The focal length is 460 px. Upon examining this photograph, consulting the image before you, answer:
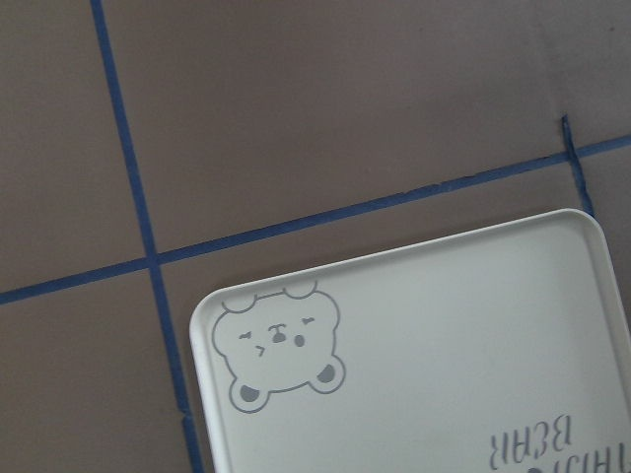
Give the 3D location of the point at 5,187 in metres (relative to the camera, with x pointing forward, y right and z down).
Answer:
(0.422, -0.287, -0.048)

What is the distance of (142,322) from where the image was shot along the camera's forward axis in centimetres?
41.2

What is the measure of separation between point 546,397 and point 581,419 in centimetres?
3.6

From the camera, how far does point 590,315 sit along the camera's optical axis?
41.2cm

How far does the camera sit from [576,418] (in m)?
0.40

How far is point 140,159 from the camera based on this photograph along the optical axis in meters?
0.42

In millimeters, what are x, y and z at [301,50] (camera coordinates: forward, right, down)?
(434, -14, -178)

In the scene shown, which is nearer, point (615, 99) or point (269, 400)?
point (269, 400)

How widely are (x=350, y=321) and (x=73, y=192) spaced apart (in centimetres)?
28.0

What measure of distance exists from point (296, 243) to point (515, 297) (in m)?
0.20

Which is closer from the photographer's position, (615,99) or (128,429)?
(128,429)

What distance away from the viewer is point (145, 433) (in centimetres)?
40.3

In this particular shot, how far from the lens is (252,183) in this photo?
42.3 cm

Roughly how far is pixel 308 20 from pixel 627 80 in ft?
1.01

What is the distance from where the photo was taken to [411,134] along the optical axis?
0.43 meters

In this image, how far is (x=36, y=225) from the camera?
0.42 metres

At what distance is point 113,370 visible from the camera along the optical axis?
408mm

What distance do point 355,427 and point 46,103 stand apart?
16.14 inches

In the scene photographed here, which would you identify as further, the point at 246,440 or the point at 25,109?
the point at 25,109

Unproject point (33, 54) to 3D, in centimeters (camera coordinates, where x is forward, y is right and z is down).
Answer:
(43.2, -26.8, -17.5)

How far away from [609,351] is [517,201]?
0.16 meters
